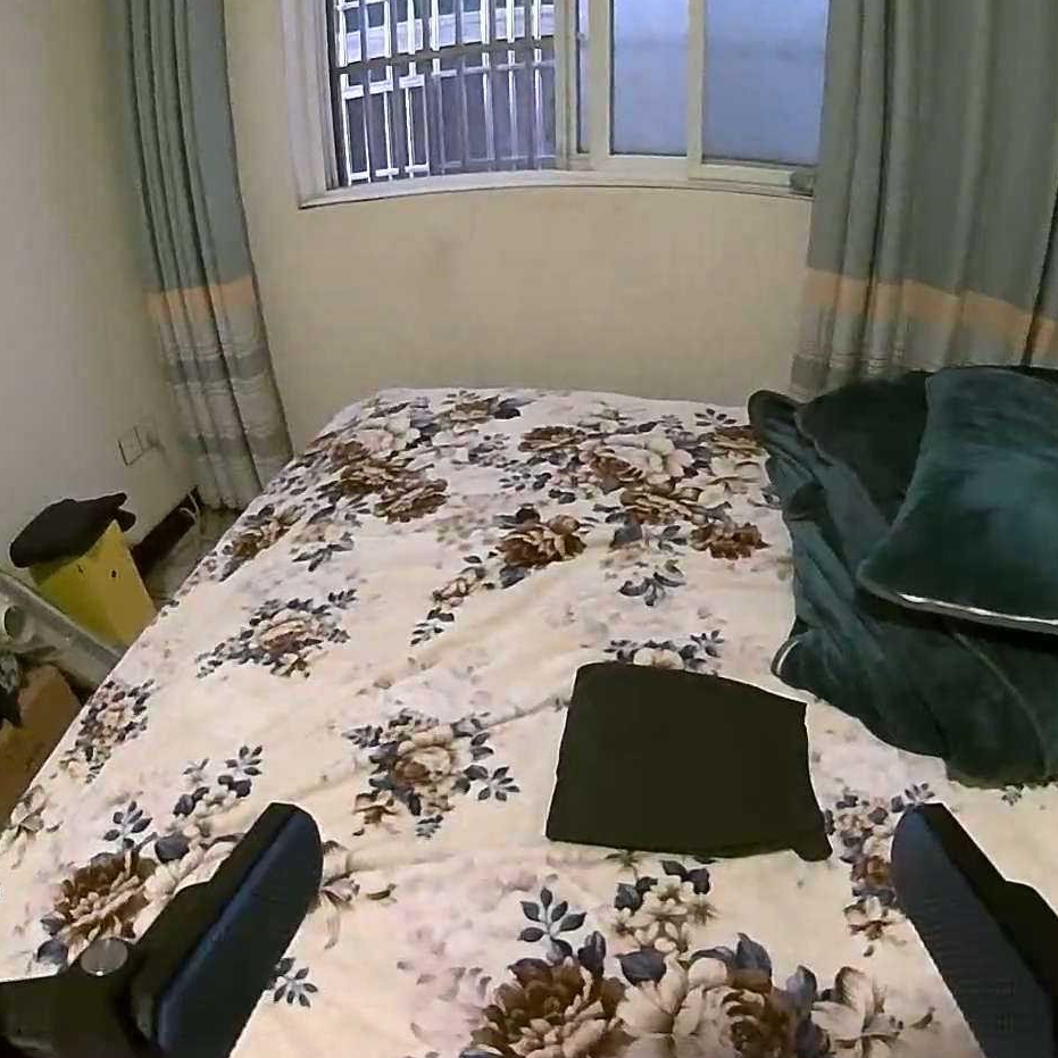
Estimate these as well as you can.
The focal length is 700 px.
The picture puts the dark green blanket at column 1009, row 706 at a depth of 600 mm.
The dark garment at column 668, row 757 measures 253 mm across.
The distance from the camera to the yellow bin at column 100, row 588 is 1154 mm.
